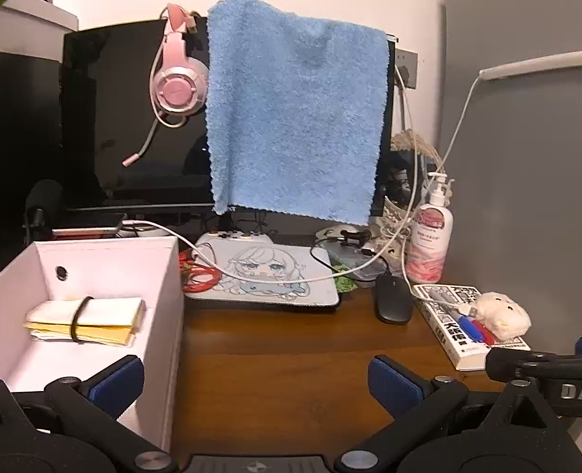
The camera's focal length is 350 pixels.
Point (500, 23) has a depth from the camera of 431 millimeters.
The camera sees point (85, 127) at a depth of 514 millimeters.
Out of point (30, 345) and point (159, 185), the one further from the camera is point (159, 185).
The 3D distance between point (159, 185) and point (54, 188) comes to 184 millimeters.
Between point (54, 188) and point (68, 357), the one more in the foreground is point (68, 357).
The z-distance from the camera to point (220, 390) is 332 millimeters.
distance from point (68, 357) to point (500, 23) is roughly 806 millimeters
